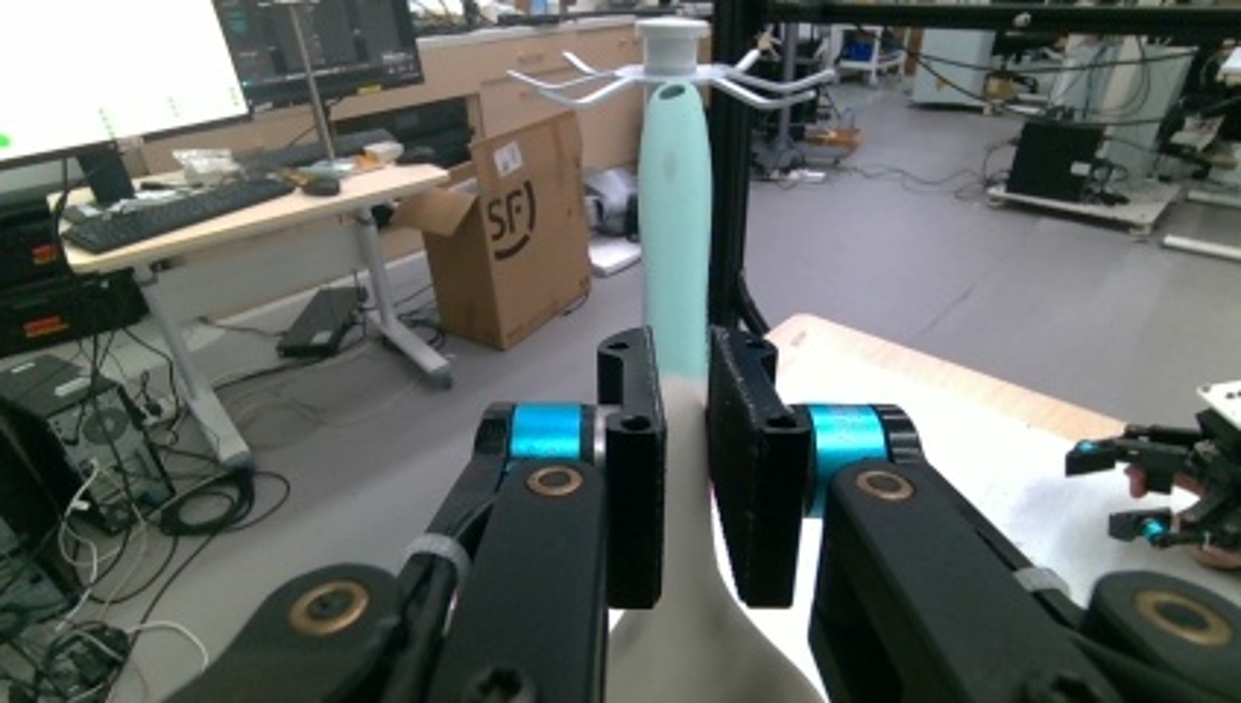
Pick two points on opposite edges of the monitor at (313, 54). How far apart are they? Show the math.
Actual span ≈ 45.8 cm
Endpoints: (232, 54), (417, 54)
Span in the image = 417 - 232 = 185 px
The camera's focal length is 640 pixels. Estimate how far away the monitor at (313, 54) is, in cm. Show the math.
Distance = focal length · actual span / span in the image = 640 · 45.8 / 185 = 158.4 cm
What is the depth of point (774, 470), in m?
0.078
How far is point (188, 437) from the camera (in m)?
1.739
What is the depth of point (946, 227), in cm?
300.6
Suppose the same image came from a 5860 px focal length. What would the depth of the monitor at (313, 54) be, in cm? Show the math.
Distance = focal length · actual span / span in the image = 5860 · 45.8 / 185 = 1450.7 cm
